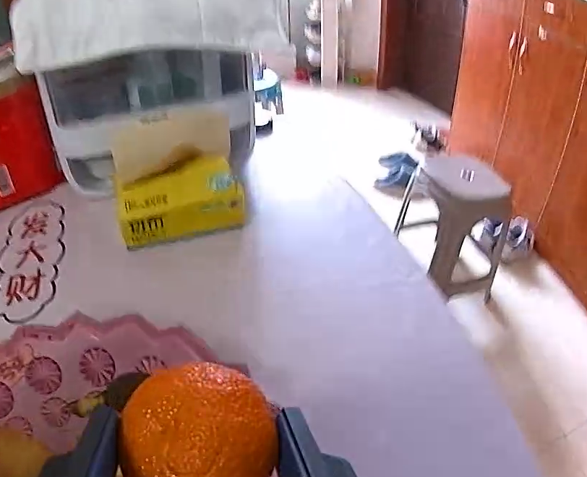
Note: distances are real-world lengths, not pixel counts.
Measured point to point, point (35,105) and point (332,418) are 51.9 centimeters apart.
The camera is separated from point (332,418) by 31.7 centimeters.
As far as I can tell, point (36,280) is 41.0 centimeters from the camera.
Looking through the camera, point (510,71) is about 162.1 centimeters away.
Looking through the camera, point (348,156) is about 219.9 centimeters away.
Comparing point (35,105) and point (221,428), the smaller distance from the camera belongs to point (221,428).
